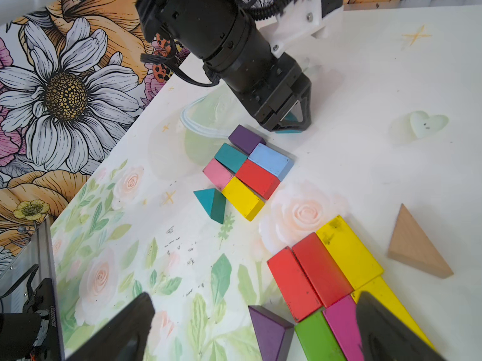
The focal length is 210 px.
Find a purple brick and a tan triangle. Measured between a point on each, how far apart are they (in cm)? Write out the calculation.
Purple brick: at (244, 139), depth ≈ 32.3 cm
Tan triangle: at (413, 249), depth ≈ 16.7 cm
Difference in the image plane ≈ 17.6 cm
Depth difference = 32.3 - 16.7 = 15.6 cm
Straight-line distance = √(difference in the image plane² + depth difference²) = √(17.6² + 15.6²) = 23.5 cm
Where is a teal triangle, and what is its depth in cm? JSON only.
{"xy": [205, 195], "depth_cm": 29.3}
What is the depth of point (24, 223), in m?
0.535
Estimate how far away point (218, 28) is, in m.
0.186
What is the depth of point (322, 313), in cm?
18.8
